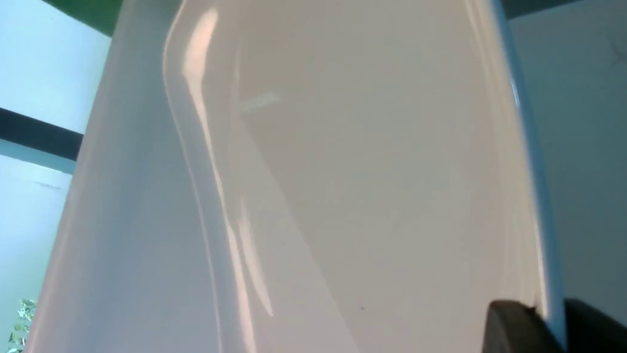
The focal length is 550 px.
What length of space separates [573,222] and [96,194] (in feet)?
0.970

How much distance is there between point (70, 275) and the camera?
0.364 m

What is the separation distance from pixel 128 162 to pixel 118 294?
0.091m

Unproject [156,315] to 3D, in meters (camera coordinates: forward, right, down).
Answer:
(0.385, -0.109, 0.097)

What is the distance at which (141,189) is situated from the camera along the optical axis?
393 mm

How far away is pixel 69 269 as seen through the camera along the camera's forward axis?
0.365 metres

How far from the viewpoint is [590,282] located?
24.4 cm

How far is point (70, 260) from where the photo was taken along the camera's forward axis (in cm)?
36.6

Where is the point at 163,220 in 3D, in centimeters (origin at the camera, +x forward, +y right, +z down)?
(39.6, -10.7, 3.2)

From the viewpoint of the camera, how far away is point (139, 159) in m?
0.395

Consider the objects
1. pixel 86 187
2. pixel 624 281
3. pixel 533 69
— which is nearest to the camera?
pixel 624 281

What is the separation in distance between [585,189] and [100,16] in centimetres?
41.5

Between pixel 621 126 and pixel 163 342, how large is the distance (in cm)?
31.2

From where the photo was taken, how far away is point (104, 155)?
38.3 centimetres

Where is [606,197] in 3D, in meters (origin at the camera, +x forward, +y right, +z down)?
(0.254, 0.138, 0.010)

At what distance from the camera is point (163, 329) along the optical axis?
1.257 ft

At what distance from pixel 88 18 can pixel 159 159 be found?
0.182 meters

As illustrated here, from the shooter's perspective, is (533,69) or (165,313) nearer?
(533,69)

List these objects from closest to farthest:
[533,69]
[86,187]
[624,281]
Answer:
[624,281] → [533,69] → [86,187]

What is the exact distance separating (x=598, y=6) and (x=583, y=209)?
0.113 metres

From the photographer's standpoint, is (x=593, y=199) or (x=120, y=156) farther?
(x=120, y=156)

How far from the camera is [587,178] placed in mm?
262

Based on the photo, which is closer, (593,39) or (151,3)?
(593,39)
